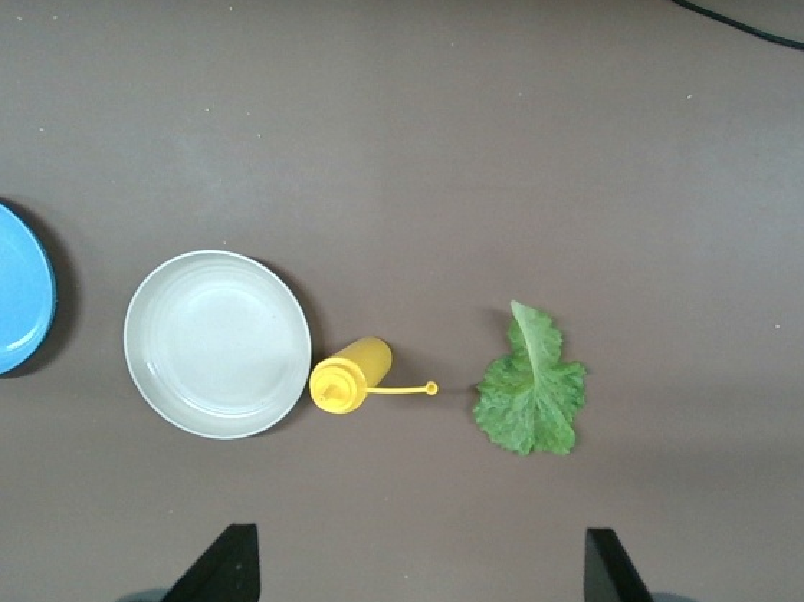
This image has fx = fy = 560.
Q: Viewing this photo the right way up, on which side of the yellow squeeze bottle at (350, 380) does the lettuce leaf appear: left or right?
A: right
Q: If someone named the wrong side of the yellow squeeze bottle at (350, 380) for the lettuce leaf from the camera's view, which side would the error say: left or right?
A: left
